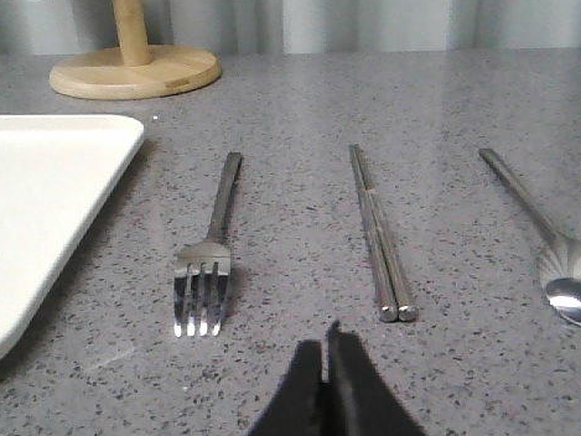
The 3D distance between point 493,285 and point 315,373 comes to 19 cm.
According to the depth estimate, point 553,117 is 45 cm from the camera.
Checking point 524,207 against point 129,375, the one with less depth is point 129,375.
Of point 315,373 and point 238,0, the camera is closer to point 315,373.
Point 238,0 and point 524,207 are 41 cm apart.
